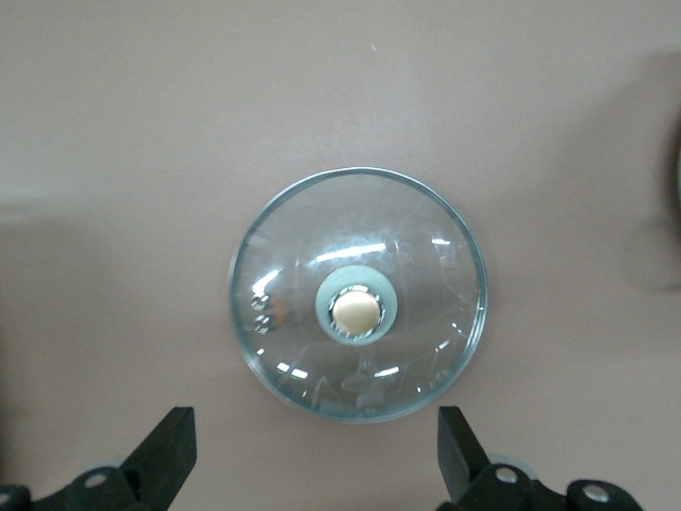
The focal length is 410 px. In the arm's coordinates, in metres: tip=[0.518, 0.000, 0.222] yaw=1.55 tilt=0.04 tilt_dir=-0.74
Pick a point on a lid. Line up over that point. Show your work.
Lid: at (358, 292)
Going straight down, the gripper lands at: (338, 305)
Error right in the picture: about 0.018 m
Error up in the picture: about 0.010 m
Picture right, in the arm's axes = (cos(yaw), sin(yaw)) = (cos(1.55), sin(1.55)) = (0.021, 1.000)
Picture up, in the arm's axes = (-sin(yaw), cos(yaw)) = (-1.000, 0.021)
Move = error right * picture right + error up * picture up = 0.018 * (0.021, 1.000) + 0.010 * (-1.000, 0.021) = (-0.010, 0.018) m
Target = tip + move = (0.518, 0.000) + (-0.010, 0.018) = (0.508, 0.018) m
Length of the move = sqrt((-0.010)^2 + 0.018^2) = 0.021 m
Already lined up (within 0.02 m)? 0.021 >= 0.02, so no
